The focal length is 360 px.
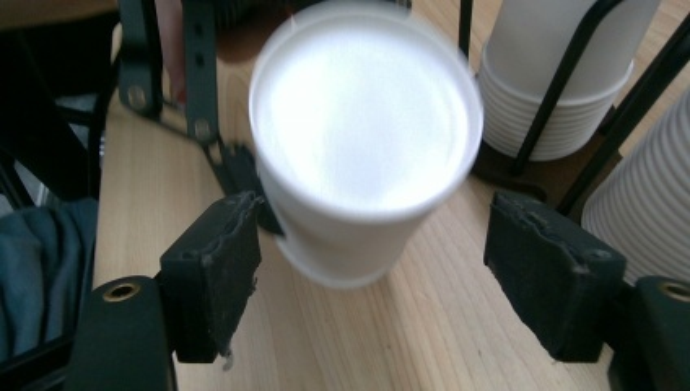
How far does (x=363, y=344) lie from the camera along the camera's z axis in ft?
0.636

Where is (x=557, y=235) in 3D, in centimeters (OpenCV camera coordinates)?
(4.4, 0.8, 7.3)

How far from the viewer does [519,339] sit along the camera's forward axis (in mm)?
182

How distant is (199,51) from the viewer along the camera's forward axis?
0.127m

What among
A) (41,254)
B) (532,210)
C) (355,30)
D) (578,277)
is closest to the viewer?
(578,277)

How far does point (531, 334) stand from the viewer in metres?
0.183

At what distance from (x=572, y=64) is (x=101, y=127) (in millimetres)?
397

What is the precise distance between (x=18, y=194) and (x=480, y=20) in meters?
1.361

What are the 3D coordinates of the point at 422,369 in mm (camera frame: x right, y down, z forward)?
(41, 90, 183)

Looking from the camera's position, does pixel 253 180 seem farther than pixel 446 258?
No

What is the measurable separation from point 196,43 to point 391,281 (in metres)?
0.156

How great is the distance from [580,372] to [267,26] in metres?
0.222

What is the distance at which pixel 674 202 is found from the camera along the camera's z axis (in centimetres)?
13.2

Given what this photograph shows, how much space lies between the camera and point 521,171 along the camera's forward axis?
21.6 centimetres

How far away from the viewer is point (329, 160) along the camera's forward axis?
113 mm

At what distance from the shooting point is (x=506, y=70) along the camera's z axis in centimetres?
18.6

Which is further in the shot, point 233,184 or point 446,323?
point 446,323
